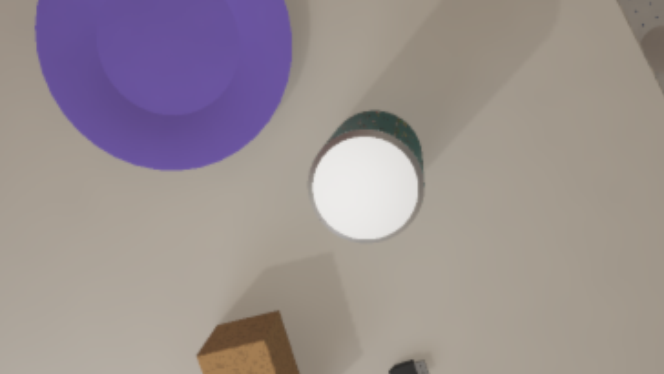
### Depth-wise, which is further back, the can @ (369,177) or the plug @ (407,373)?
plug

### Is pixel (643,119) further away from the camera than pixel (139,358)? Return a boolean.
false

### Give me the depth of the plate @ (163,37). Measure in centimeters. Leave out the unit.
50.6

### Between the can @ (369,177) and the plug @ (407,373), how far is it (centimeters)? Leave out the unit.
21.6

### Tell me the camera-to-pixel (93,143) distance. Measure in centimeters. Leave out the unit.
52.2

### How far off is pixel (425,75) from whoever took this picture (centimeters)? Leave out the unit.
49.2

